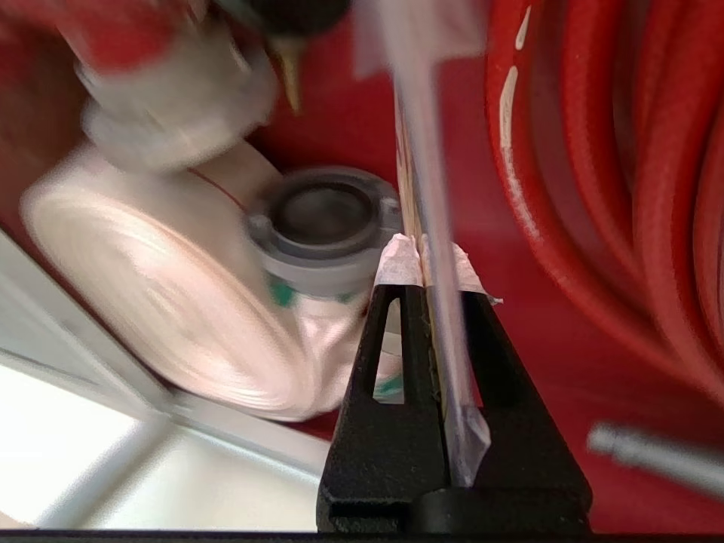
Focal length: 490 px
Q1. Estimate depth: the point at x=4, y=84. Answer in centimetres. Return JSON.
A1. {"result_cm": 35.0}

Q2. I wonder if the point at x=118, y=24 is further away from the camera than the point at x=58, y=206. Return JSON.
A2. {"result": false}

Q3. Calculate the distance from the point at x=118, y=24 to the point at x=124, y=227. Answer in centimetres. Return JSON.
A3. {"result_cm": 13.6}

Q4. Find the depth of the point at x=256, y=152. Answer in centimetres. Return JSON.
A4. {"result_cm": 38.5}

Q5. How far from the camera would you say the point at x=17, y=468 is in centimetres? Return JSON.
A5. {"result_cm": 59.3}

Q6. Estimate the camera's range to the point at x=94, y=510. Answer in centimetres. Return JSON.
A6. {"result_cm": 46.0}

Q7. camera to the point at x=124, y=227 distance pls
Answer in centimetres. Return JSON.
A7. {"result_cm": 31.5}

